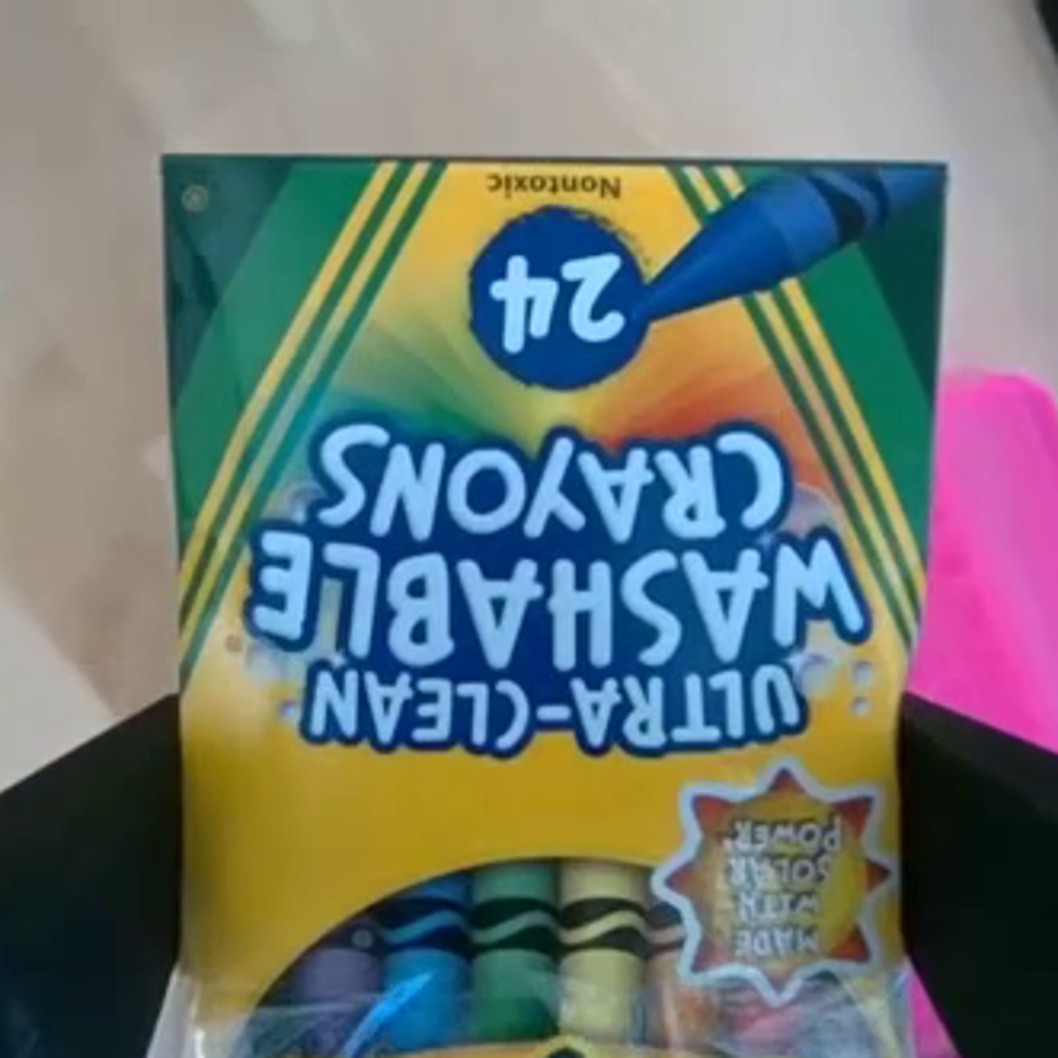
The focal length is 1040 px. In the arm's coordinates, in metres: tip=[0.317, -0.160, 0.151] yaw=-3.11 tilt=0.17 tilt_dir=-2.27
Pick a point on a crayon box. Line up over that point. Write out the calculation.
Crayon box: at (538, 608)
Going straight down, the gripper lands at: (512, 753)
Gap right in the picture ≈ -0.002 m
Gap up in the picture ≈ 0.020 m
Picture right, in the arm's axes = (cos(yaw), sin(yaw)) = (cos(-3.11), sin(-3.11)) = (-1.000, -0.032)
Picture up, in the arm's axes = (-sin(yaw), cos(yaw)) = (0.032, -1.000)
Move = gap right * picture right + gap up * picture up = -0.002 * (-1.000, -0.032) + 0.020 * (0.032, -1.000) = (0.003, -0.020) m
Target = tip + move = (0.317, -0.160) + (0.003, -0.020) = (0.320, -0.180) m
Distance to move = sqrt(0.003^2 + (-0.020)^2) = 0.02022 m
Already lined up (within 0.02 m)? 0.02022 >= 0.02, so no
